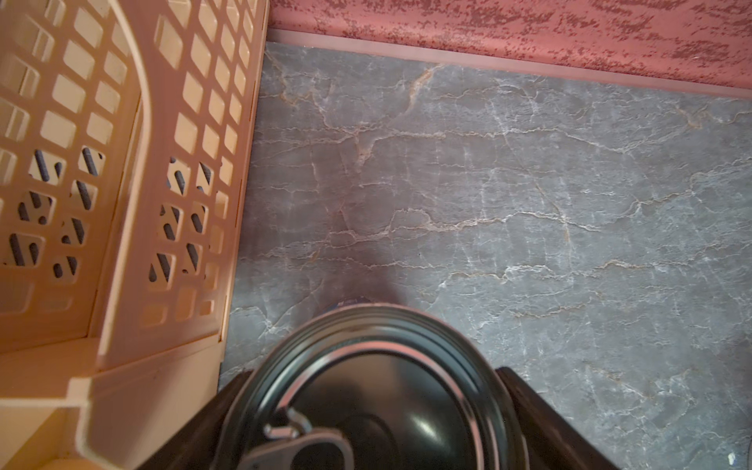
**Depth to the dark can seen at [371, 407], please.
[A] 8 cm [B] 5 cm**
[A]

